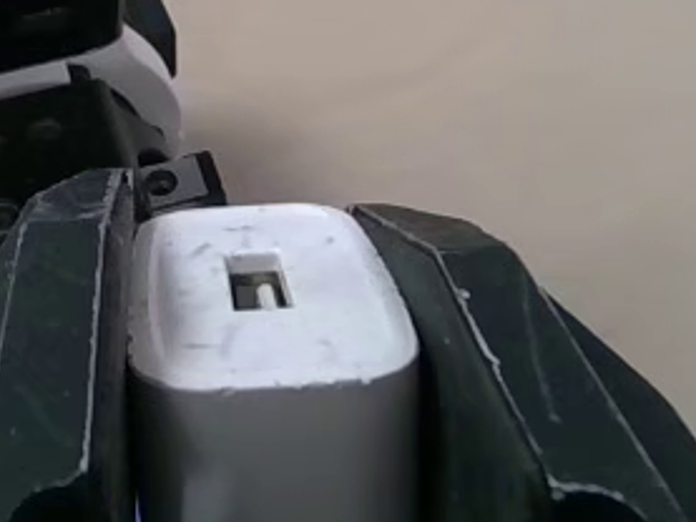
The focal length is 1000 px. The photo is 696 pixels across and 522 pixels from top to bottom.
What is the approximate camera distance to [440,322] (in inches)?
3.04

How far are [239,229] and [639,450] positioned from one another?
0.040 m

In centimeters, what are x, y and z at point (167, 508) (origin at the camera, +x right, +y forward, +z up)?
(-1.4, 7.6, -1.9)

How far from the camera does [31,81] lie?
0.167 metres

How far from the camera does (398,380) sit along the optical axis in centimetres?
7.6

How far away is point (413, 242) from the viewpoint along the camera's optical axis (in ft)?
0.277

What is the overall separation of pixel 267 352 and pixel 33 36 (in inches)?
3.65

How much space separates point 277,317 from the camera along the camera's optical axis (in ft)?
0.262

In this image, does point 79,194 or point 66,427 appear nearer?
point 66,427

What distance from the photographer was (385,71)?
0.316 metres

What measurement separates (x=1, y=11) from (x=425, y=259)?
0.080 m

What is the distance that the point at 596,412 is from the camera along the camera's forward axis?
69 mm

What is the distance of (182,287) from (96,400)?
0.89 inches

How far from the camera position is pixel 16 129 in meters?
0.165

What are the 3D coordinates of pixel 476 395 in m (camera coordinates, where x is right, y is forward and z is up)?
(0.008, 0.071, -0.009)

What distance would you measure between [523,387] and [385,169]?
209 mm

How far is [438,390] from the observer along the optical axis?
0.254ft

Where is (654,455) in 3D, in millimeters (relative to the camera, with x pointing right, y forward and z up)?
(19, 68, -12)
